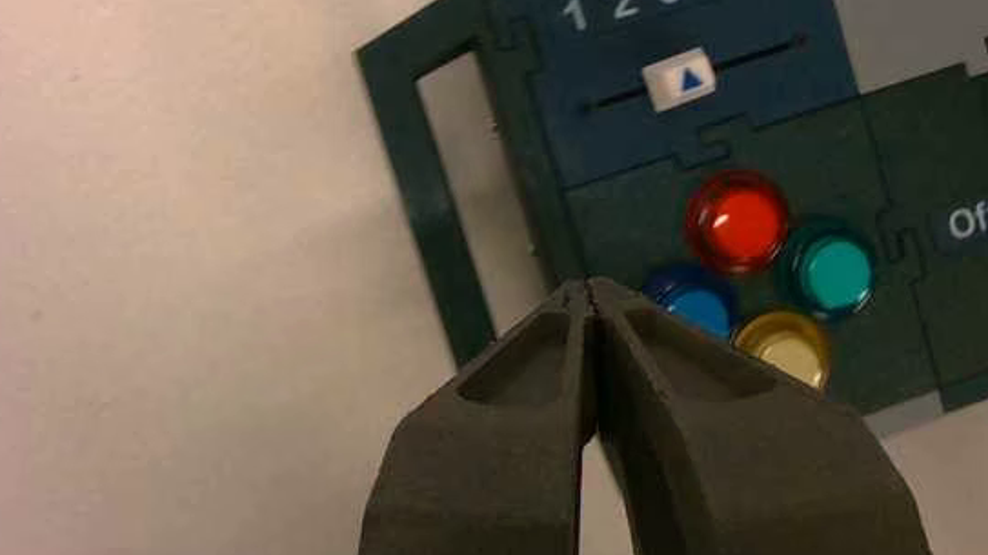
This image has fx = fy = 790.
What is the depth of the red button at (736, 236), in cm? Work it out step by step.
Physical size ≈ 3.2 cm
Endpoints: (736, 170), (736, 275)
Size in the image = 275 - 170 = 105 px
Depth = focal length · physical size / size in the image = 790 · 3.2 / 105 = 24.1 cm
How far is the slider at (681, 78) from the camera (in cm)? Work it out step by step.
Physical size ≈ 1.9 cm
Endpoints: (649, 91), (712, 67)
Size in the image = √((712 - 649)² + (91 - 67)²) = 67 px
Depth = focal length · physical size / size in the image = 790 · 1.9 / 67 = 22.4 cm
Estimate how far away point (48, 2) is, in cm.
30.7
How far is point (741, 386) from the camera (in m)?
0.092
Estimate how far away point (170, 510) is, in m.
0.317
